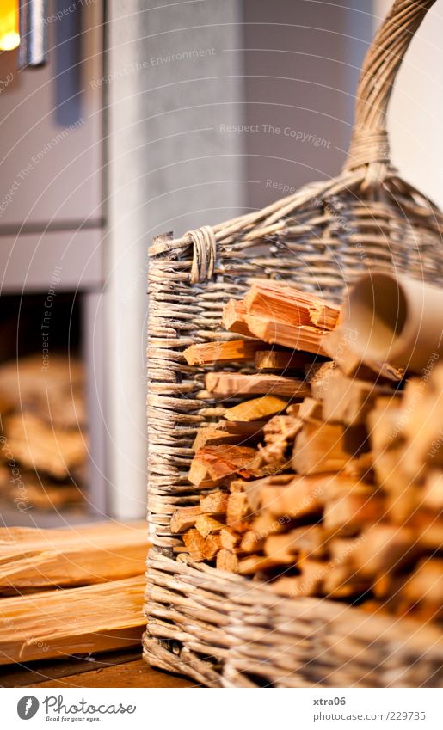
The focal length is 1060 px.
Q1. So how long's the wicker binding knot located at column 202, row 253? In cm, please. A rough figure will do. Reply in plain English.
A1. The actual length of the wicker binding knot located at column 202, row 253 is close to 5 cm.

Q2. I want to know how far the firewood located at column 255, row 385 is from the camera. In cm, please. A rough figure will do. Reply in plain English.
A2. From where the picture was taken, the firewood located at column 255, row 385 is about 90 cm away.

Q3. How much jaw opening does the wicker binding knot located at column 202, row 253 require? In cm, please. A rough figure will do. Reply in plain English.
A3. A gripper closing on the wicker binding knot located at column 202, row 253 needs an opening of about 2 cm.

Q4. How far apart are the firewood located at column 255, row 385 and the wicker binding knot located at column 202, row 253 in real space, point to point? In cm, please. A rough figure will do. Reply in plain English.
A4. The 3D distance between the firewood located at column 255, row 385 and the wicker binding knot located at column 202, row 253 comes to 13 cm.

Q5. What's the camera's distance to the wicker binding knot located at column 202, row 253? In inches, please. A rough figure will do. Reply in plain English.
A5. The wicker binding knot located at column 202, row 253 sits 37 in from the camera.

